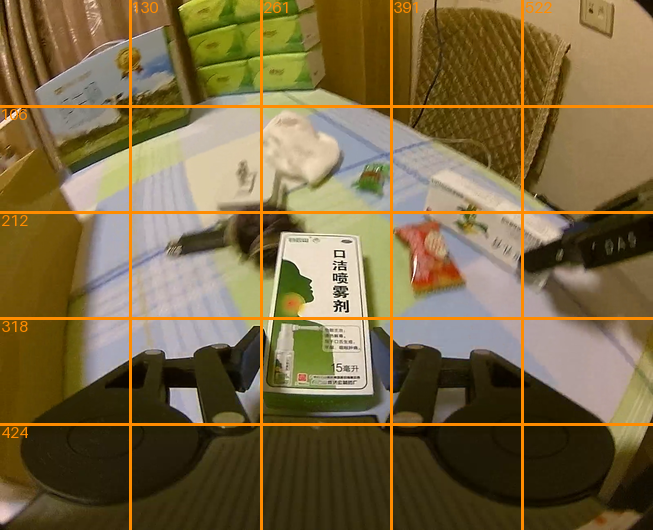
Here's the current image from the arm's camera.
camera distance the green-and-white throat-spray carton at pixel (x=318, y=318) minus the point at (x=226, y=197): -12.4 cm
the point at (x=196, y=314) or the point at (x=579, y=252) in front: The point at (x=579, y=252)
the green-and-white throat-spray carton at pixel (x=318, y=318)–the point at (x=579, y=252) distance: 16.7 cm
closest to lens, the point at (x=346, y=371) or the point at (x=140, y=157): The point at (x=346, y=371)
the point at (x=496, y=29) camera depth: 47.3 cm
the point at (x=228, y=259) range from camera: 25.3 cm
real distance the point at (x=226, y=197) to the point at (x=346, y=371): 20.1 cm
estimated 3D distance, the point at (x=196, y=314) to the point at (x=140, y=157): 36.4 cm
